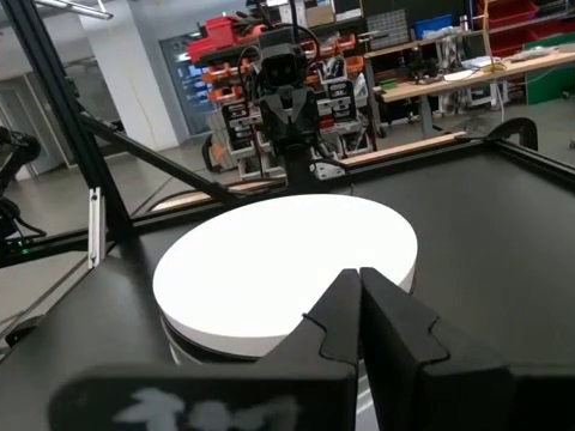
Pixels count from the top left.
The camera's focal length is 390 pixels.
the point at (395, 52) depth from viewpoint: 3.49 meters.
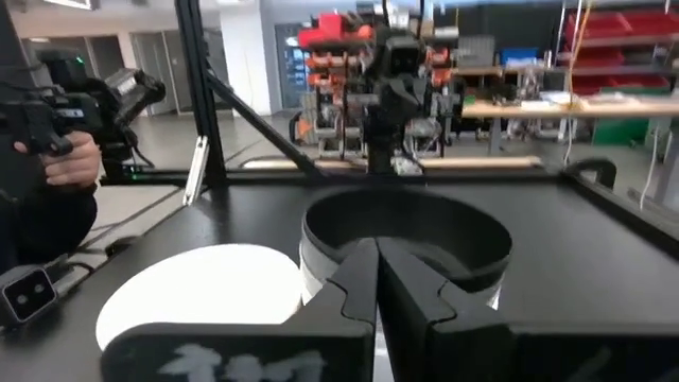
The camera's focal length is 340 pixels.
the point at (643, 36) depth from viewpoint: 3.47 meters.
